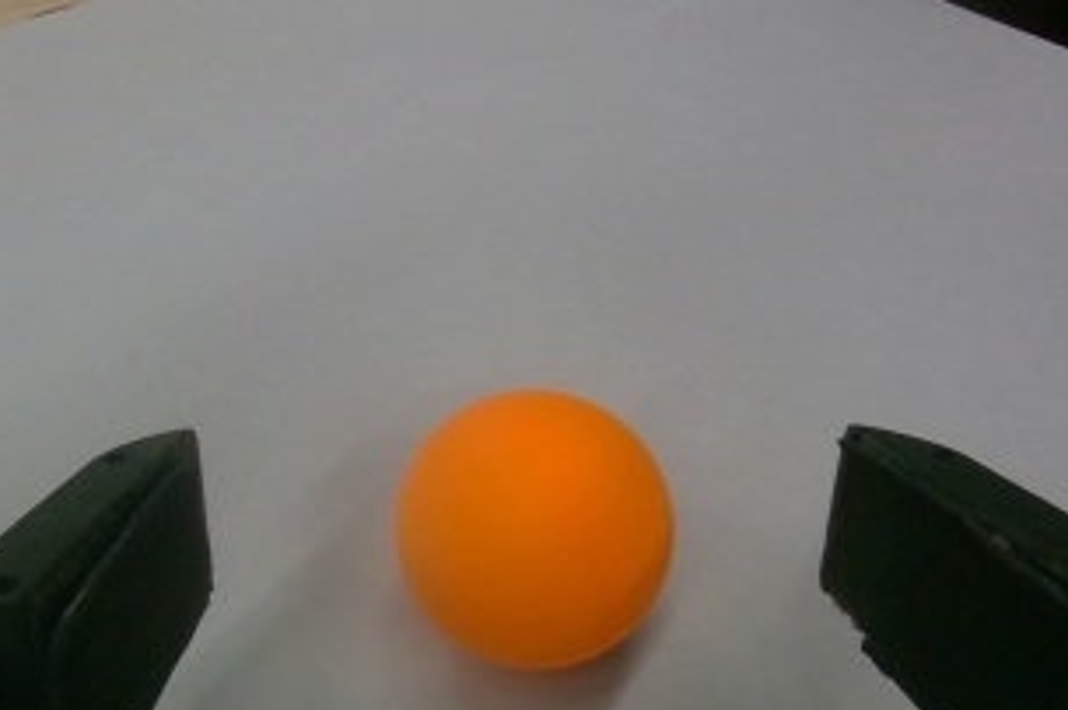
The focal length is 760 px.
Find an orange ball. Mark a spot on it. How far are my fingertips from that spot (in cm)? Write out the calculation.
Where the fingertips would meet: at (506, 470), depth ≈ 11.4 cm
Orange ball: at (537, 505), depth ≈ 9.7 cm
Forward = object depth − fingertip depth = 9.7 − 11.4 = -1.7 cm
Right of the fingertips ≈ 0.3 cm
Down from the fingertips ≈ 0.3 cm
Distance = √(forward² + right² + down²) = √((-1.7)² + 0.3² + 0.3²) = 1.8 cm
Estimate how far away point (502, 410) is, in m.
0.104
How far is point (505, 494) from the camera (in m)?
0.097
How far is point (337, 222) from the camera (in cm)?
18.1
